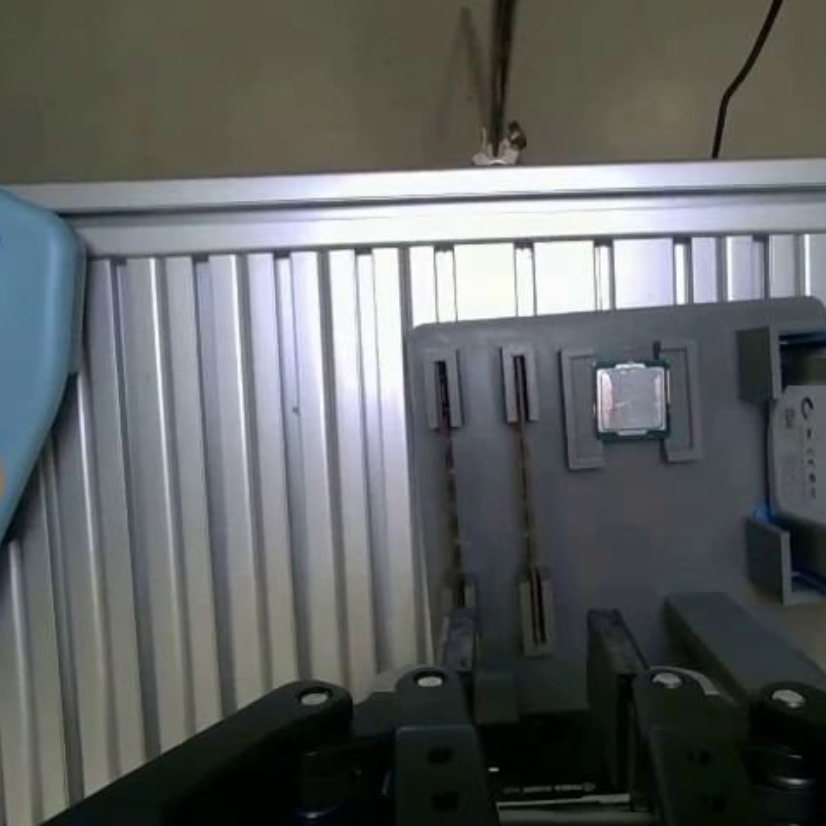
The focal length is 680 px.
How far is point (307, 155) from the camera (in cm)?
106.0
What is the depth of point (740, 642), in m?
0.27
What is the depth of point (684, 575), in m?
0.34
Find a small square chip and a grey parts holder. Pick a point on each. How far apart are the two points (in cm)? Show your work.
Small square chip: pixel (632, 388), depth ≈ 31.8 cm
Grey parts holder: pixel (635, 523), depth ≈ 33.3 cm
Gap across the image ≈ 6.6 cm
Depth gap = 33.3 − 31.8 = 1.5 cm
Total distance = √(gap across the image² + depth gap²) = √(6.6² + 1.5²) = 6.8 cm
